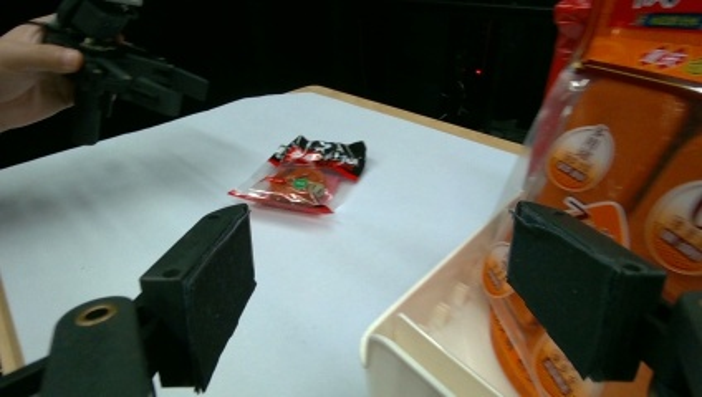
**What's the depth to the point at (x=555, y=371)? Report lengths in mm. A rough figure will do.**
173 mm.

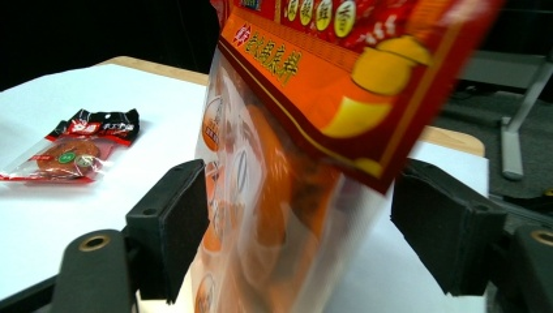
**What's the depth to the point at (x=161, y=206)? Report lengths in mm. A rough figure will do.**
69 mm.

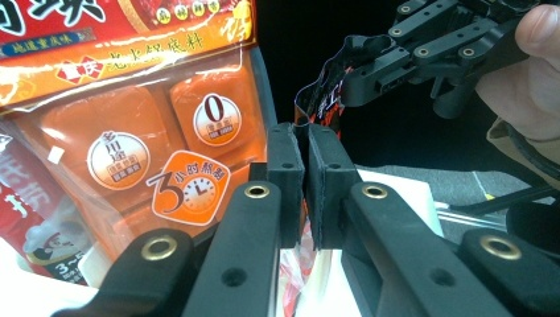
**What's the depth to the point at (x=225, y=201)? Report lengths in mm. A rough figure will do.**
223 mm.

